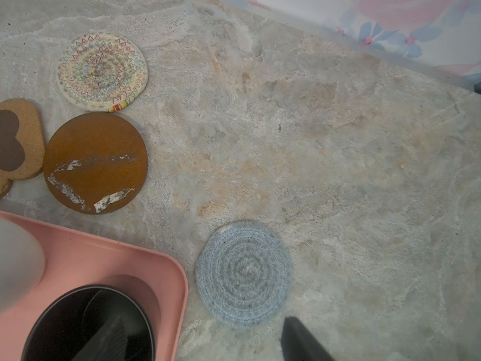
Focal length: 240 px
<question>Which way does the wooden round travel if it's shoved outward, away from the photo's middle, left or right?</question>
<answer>Left</answer>
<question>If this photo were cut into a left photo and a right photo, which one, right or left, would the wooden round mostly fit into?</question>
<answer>Left</answer>
